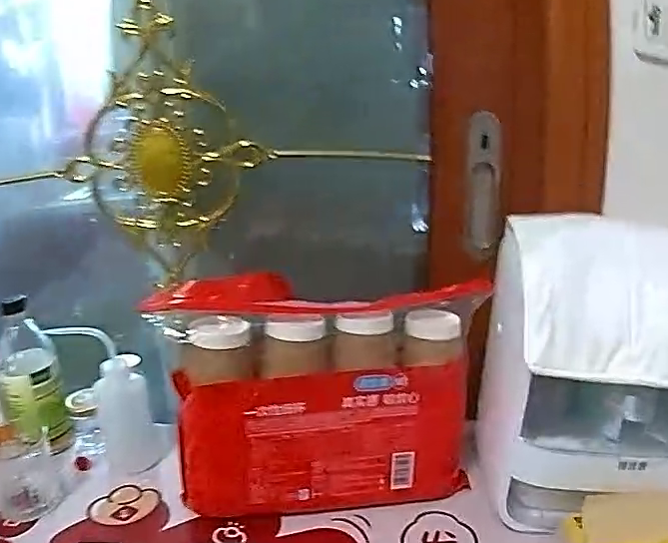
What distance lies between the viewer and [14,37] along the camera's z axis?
0.63 m

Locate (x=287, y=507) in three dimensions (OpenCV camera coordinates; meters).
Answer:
(-0.044, 0.230, 0.564)

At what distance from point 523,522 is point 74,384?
0.55m

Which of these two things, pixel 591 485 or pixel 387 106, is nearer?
pixel 591 485

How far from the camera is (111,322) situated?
740 millimetres

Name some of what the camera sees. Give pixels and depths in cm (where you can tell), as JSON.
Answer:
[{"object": "glass", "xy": [22, 476]}, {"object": "white appliance", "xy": [616, 411], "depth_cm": 51.0}]

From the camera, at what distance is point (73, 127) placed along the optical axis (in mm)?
663

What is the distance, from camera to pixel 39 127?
662 millimetres

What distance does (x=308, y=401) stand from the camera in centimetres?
54.1

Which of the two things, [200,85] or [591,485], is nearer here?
[591,485]

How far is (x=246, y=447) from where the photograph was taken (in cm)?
53.9

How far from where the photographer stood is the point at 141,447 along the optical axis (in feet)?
2.08

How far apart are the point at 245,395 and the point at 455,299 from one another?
0.725 feet

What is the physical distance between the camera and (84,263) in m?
0.72

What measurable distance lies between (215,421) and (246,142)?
31.3 centimetres

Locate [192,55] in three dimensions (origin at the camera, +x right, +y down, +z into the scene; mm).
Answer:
(-142, -247, 638)

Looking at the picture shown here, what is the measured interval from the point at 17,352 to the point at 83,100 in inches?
12.12

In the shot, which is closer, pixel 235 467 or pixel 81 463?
pixel 235 467
